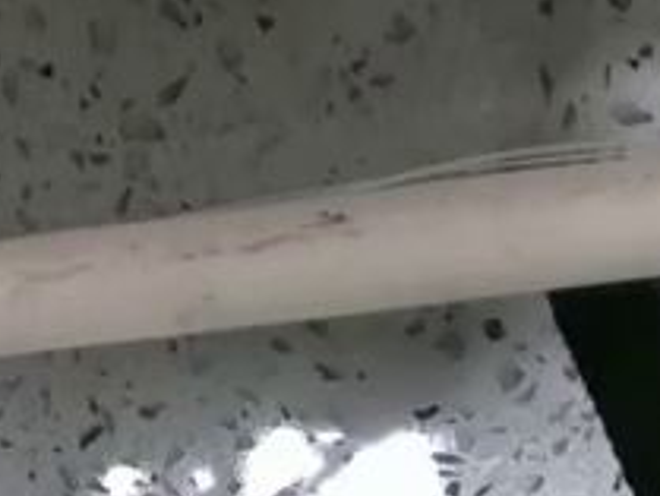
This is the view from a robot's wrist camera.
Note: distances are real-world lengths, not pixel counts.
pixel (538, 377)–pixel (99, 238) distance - 7.4 centimetres
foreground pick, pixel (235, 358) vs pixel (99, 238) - pixel (99, 238)
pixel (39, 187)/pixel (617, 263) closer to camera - pixel (617, 263)
